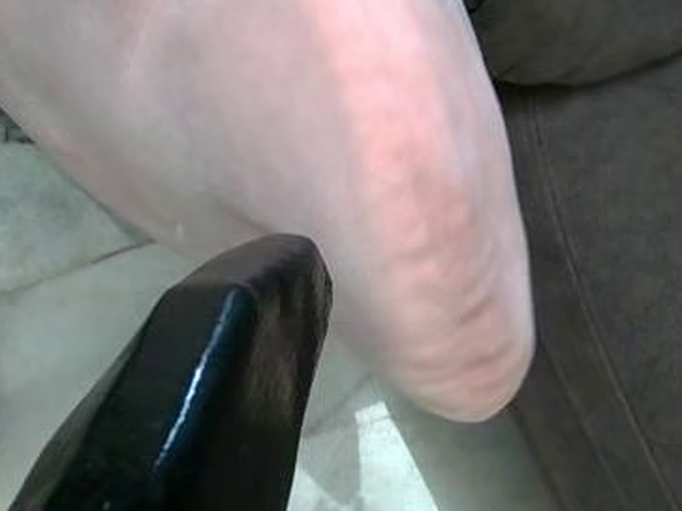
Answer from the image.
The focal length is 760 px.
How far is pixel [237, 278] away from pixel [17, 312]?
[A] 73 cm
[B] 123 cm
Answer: [A] 73 cm
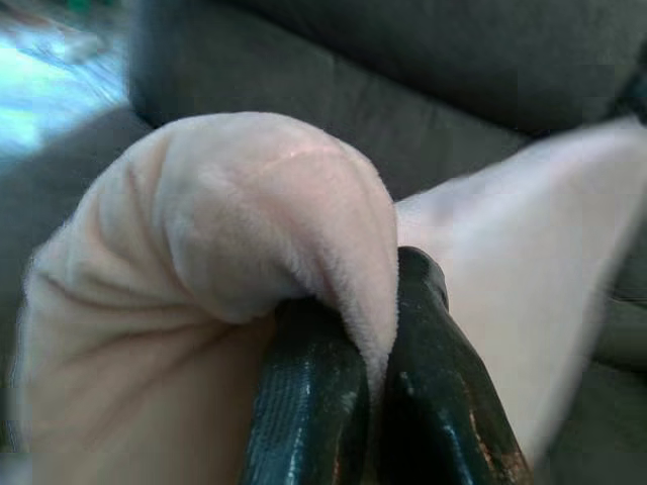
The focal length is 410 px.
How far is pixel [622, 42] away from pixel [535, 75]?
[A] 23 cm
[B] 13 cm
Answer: [B] 13 cm
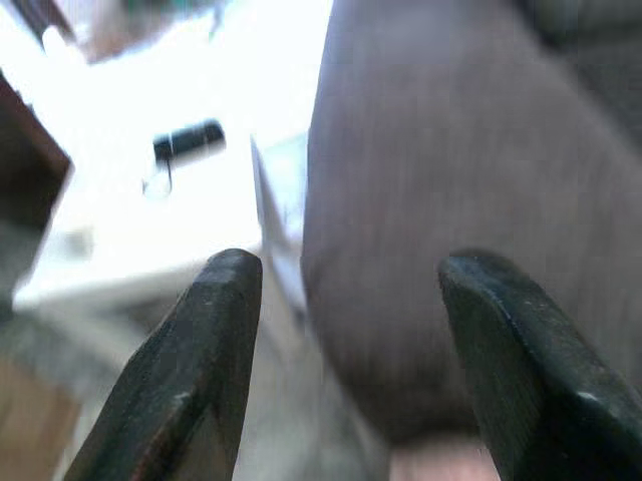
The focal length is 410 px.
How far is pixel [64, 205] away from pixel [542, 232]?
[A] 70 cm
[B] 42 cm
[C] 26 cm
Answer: [A] 70 cm
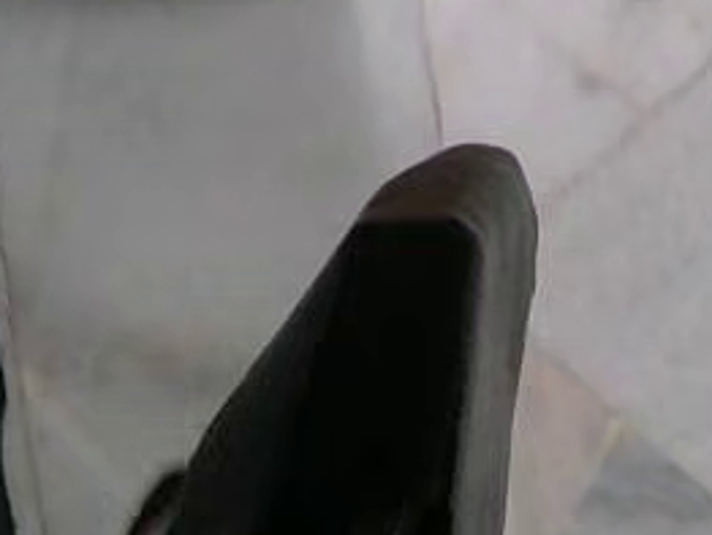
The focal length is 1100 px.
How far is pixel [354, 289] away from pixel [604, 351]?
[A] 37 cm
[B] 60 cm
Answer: [B] 60 cm
